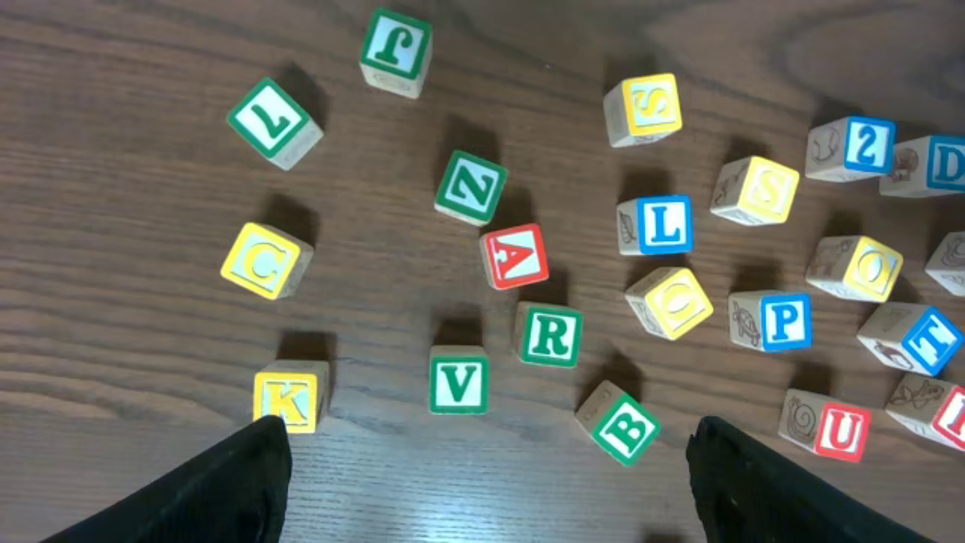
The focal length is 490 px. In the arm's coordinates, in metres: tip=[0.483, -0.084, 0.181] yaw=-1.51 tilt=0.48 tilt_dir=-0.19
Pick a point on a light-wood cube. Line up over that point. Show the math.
Light-wood cube: at (825, 424)
Where the gripper would land: (442, 334)
Error right in the image ≈ 0.213 m
Error up in the image ≈ -0.048 m
Image right, in the arm's axes = (cos(yaw), sin(yaw)) = (cos(-1.51), sin(-1.51)) = (0.061, -0.998)
Image up, in the arm's axes = (-sin(yaw), cos(yaw)) = (0.998, 0.061)
Move = error right × image right + error up × image up = 0.213 × (0.061, -0.998) + (-0.048) × (0.998, 0.061) = (-0.035, -0.216) m
Goal = tip + move = (0.483, -0.084) + (-0.035, -0.216) = (0.448, -0.300) m
Distance to move = √((-0.035)² + (-0.216)²) = 0.219 m
Lined up before the move (within 0.02 m)? 0.219 ≥ 0.02, so no
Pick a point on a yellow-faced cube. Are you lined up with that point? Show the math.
Yellow-faced cube: at (756, 190)
Where the gripper would land: (442, 334)
Error right in the image ≈ 0.167 m
Error up in the image ≈ 0.082 m
Image right, in the arm's axes = (cos(yaw), sin(yaw)) = (cos(-1.51), sin(-1.51)) = (0.061, -0.998)
Image up, in the arm's axes = (-sin(yaw), cos(yaw)) = (0.998, 0.061)
Move = error right × image right + error up × image up = 0.167 × (0.061, -0.998) + 0.082 × (0.998, 0.061) = (0.092, -0.162) m
Goal = tip + move = (0.483, -0.084) + (0.092, -0.162) = (0.575, -0.246) m
Distance to move = √(0.092² + (-0.162)²) = 0.186 m
Lined up (within 0.02 m)? 0.186 ≥ 0.02, so no
